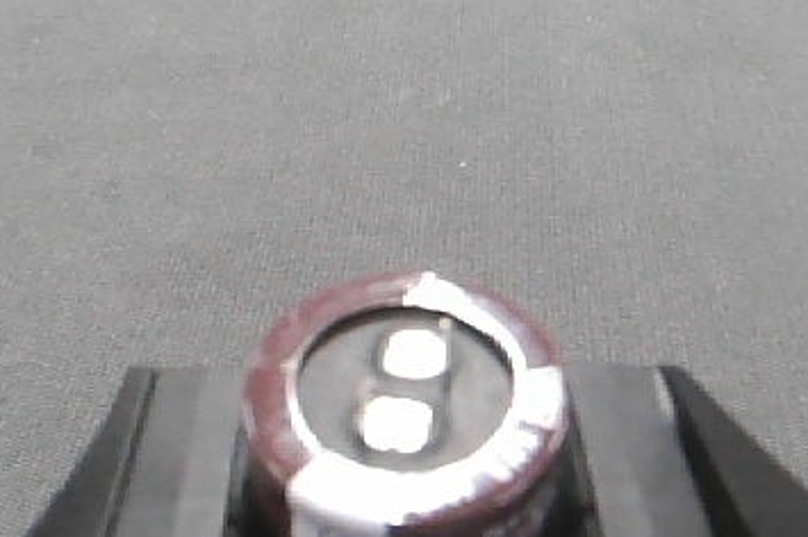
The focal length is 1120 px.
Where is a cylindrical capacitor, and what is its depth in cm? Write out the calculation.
Pixel: (406, 394)
Edge pixels: (251, 499), (554, 499)
Span in pixels = 554 - 251 = 303 px
Actual span ≈ 2.5 cm
Depth = focal length * actual span / span in pixels = 1120 * 2.5 / 303 = 9.2 cm
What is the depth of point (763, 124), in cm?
46.4
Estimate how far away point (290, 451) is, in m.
0.094
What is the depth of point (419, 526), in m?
0.090
